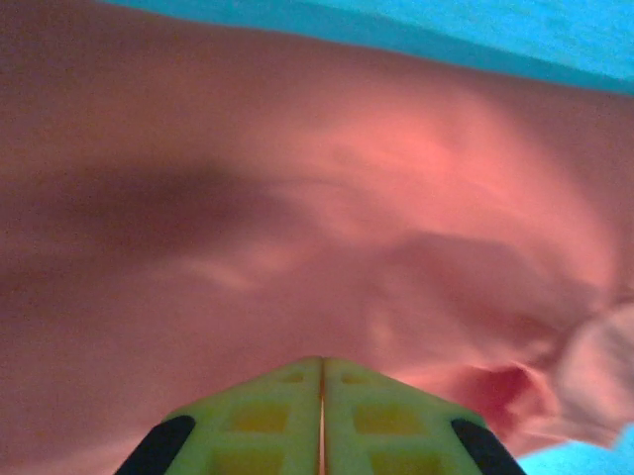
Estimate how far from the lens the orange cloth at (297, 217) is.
about 138 mm
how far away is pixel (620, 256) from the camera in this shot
about 195 mm
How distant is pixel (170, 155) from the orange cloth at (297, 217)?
about 47 mm
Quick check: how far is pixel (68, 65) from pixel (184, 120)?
about 31 mm
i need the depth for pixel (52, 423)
about 124 mm
